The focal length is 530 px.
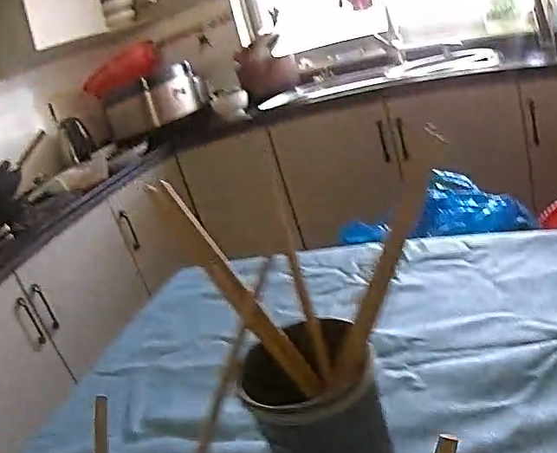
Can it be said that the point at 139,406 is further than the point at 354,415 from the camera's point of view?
Yes

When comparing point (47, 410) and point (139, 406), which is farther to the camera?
point (47, 410)

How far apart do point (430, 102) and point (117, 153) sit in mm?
1001

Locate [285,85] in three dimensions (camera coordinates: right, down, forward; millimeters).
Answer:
(5, -524, 1935)

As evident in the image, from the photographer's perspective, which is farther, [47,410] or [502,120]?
[502,120]

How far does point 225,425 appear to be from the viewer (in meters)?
0.417

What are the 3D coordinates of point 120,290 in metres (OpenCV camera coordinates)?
(-0.455, 0.160, 1.476)

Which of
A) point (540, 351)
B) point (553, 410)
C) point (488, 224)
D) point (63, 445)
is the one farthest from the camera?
point (488, 224)

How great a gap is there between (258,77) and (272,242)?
61.5cm

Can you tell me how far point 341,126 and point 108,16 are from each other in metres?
1.158

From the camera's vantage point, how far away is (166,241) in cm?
169.7

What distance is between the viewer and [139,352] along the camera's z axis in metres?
0.588

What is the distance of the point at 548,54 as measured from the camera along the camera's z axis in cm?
141.7

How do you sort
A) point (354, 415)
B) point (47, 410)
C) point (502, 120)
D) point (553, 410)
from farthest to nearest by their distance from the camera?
point (502, 120)
point (47, 410)
point (553, 410)
point (354, 415)

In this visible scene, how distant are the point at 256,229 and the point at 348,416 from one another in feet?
5.010

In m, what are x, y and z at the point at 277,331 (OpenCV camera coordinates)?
(-0.001, 0.063, 0.322)

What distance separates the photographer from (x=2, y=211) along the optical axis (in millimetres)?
1375

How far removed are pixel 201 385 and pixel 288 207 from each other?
4.095 ft

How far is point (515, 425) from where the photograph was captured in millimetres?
311

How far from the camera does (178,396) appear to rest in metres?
0.479

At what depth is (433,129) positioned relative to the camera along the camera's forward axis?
1.427m

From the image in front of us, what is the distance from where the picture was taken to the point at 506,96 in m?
1.313

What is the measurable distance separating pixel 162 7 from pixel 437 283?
2.038m
